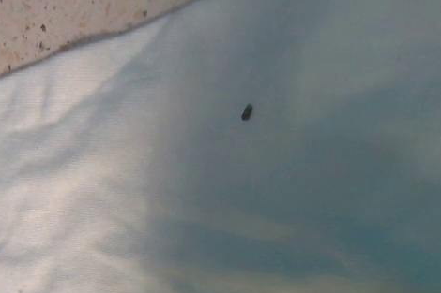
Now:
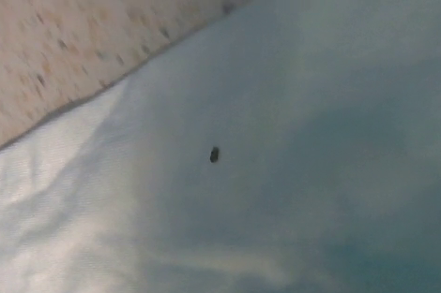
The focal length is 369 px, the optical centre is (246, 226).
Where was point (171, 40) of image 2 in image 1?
out of view
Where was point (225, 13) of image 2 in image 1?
out of view
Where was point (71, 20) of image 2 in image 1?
out of view
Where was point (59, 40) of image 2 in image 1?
out of view
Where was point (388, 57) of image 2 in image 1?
out of view
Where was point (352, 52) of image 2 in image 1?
out of view
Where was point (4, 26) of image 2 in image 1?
out of view
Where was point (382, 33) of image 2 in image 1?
out of view
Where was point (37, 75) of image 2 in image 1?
out of view
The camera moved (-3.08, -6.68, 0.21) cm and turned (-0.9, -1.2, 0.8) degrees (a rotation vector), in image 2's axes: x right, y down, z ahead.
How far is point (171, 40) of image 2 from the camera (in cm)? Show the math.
Match in image 1: out of view, so can't triangulate
Depth ≈ 9.2 cm
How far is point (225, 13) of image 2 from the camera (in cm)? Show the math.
Match in image 1: out of view, so can't triangulate
Depth ≈ 8.6 cm
